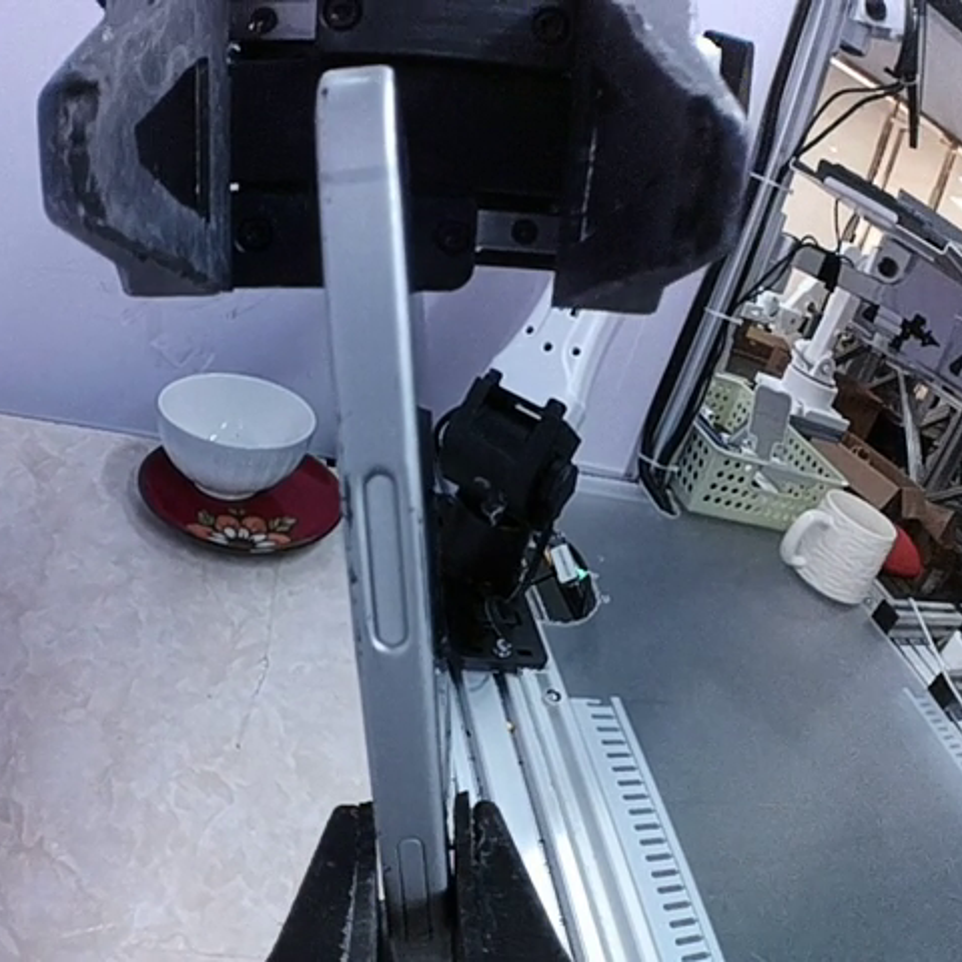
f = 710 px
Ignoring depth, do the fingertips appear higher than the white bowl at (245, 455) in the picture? No.
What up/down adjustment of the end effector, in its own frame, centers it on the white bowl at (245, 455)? 10.5 centimetres down.
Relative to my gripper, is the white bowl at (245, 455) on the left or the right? Left.
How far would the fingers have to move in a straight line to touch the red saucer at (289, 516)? About 44.4 centimetres.
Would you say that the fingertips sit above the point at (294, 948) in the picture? Yes.
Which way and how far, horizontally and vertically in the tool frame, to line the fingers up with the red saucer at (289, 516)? 8.6 centimetres left; 16.8 centimetres down.
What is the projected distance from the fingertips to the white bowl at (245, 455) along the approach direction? About 37.2 centimetres.
